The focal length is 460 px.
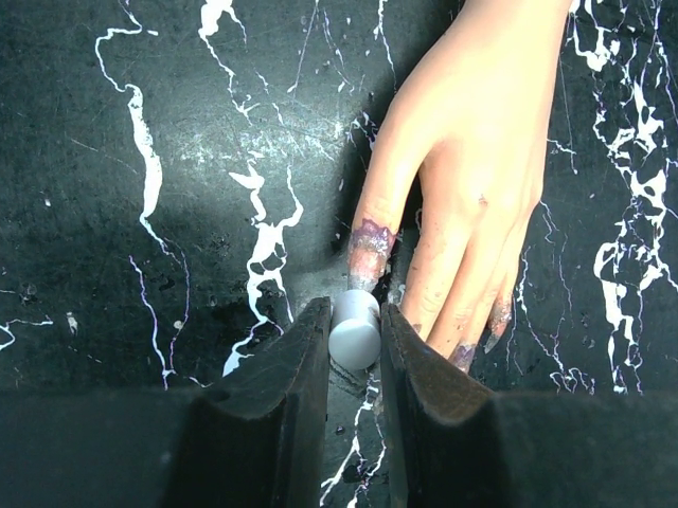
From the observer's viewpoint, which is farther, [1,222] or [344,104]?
[344,104]

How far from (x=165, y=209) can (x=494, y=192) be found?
12.8 centimetres

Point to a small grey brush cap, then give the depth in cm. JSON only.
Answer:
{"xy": [355, 332], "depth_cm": 13.6}

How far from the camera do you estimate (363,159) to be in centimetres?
20.1

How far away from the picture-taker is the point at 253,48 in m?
0.18

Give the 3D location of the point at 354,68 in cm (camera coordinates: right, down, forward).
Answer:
(0.7, -7.9, 19.6)

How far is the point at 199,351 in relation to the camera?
0.19 m

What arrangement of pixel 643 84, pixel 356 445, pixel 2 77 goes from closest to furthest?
pixel 2 77 < pixel 356 445 < pixel 643 84

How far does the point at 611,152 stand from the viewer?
242 mm

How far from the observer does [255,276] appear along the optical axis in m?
0.19

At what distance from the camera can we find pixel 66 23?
16.5 cm

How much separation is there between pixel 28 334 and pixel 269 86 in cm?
13.1

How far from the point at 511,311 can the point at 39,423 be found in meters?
0.23

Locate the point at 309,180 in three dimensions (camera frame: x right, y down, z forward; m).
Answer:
(-0.012, -0.031, 0.195)

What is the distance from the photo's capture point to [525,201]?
190mm

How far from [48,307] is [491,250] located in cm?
17.2

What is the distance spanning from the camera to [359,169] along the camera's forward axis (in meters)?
0.20

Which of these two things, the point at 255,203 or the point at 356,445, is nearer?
the point at 255,203
